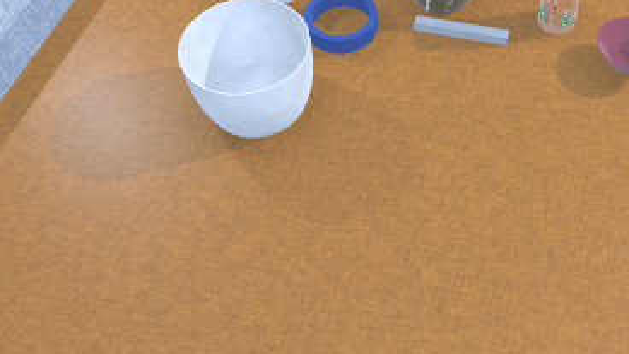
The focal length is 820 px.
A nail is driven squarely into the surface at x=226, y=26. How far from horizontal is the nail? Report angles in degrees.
4
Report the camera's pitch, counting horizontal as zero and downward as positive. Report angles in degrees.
55
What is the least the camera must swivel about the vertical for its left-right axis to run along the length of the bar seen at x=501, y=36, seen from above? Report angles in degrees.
18
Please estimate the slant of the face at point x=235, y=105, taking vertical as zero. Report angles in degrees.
2
